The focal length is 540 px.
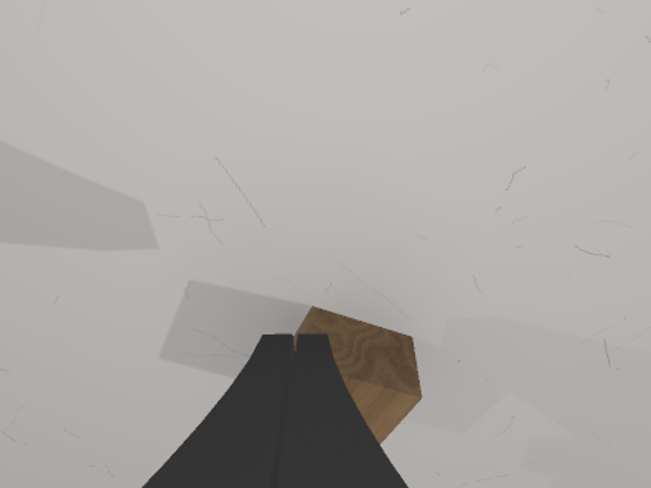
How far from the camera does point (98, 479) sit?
188 mm

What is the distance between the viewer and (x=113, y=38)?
93mm

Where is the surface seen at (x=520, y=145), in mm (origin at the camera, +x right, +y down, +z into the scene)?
(39, -20, 105)

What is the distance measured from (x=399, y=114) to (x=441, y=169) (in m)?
0.016

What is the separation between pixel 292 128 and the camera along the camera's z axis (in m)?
0.104

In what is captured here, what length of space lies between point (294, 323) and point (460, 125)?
2.57 inches

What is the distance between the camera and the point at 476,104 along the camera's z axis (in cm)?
10.0

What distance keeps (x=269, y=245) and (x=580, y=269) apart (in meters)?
0.073

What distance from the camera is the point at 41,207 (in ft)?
0.380

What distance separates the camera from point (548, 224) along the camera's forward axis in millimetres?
118

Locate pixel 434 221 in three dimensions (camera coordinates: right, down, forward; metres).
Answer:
(0.024, -0.005, 0.118)

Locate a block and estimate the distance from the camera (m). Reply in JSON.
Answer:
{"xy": [370, 367], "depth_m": 0.128}

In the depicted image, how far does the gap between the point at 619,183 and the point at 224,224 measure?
84mm

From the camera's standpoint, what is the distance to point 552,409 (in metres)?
0.162

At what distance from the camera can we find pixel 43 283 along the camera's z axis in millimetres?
130
